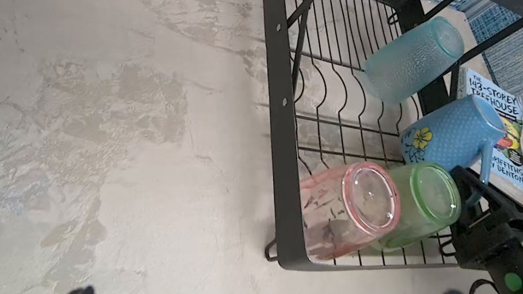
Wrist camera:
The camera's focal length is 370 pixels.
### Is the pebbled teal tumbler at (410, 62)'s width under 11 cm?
Yep

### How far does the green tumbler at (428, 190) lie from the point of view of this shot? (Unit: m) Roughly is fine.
0.37

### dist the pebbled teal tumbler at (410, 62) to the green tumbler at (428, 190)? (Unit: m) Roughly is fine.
0.18

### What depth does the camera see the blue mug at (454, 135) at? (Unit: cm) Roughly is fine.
44

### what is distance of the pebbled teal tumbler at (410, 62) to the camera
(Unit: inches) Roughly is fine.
19

